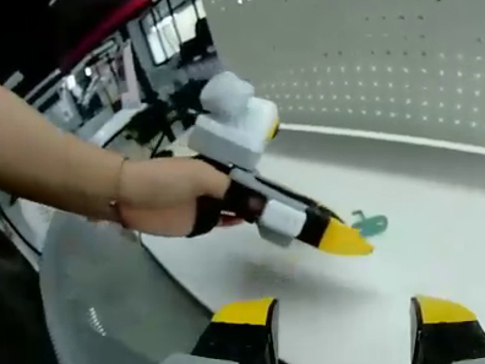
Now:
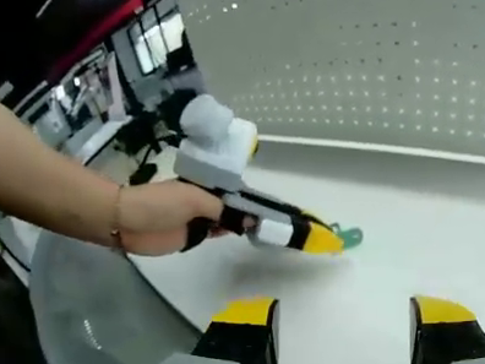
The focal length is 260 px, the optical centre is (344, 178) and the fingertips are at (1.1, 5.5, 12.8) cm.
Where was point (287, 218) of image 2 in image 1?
[301, 206]
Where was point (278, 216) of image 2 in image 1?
[293, 203]
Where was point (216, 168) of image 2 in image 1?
[233, 144]
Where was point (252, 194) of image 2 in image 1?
[269, 182]
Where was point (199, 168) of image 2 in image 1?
[215, 143]
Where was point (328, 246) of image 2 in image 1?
[343, 237]
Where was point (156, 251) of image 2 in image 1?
[164, 230]
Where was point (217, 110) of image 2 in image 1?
[237, 86]
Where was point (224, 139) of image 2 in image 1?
[243, 114]
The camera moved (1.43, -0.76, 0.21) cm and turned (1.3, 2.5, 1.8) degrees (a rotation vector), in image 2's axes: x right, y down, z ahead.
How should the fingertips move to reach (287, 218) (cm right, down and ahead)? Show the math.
In image 1: (301, 206)
Lens distortion: too large to triangulate
Depth by eye ≈ 23.6 cm
Right of the camera ≈ -5.3 cm
Down from the camera ≈ 3.8 cm
Offset = (right, down, depth) - fingertips = (-5.3, 3.8, 23.6) - (1.1, 5.5, 12.8) = (-6.4, -1.7, 10.8) cm
Between the fingers? no
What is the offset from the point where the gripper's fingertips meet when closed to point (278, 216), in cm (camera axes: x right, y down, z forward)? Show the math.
In image 1: (293, 203)
Lens distortion: too large to triangulate
Depth by eye ≈ 23.1 cm
Right of the camera ≈ -6.0 cm
Down from the camera ≈ 3.5 cm
Offset = (right, down, depth) - fingertips = (-6.0, 3.5, 23.1) - (1.1, 5.5, 12.8) = (-7.1, -2.0, 10.3) cm
Between the fingers? no
